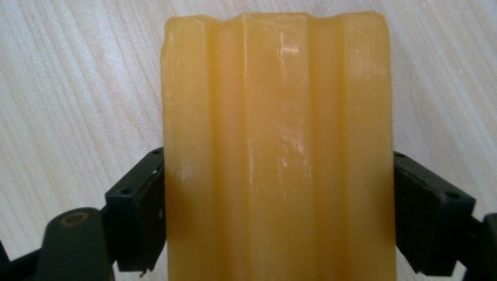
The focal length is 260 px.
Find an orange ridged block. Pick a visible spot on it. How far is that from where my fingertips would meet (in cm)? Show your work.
Where the fingertips would meet: pixel (268, 155), depth ≈ 11.2 cm
Orange ridged block: pixel (277, 88), depth ≈ 7.5 cm
Ahead = object depth - fingertip depth = 7.5 - 11.2 = -3.7 cm
Right of the fingertips ≈ 0.0 cm
Down from the fingertips ≈ -2.2 cm
Distance = √(ahead² + right² + down²) = √((-3.7)² + 0.0² + (-2.2)²) = 4.3 cm
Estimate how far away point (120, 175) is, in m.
0.111
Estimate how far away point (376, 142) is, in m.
0.077
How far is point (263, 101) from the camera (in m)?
0.075
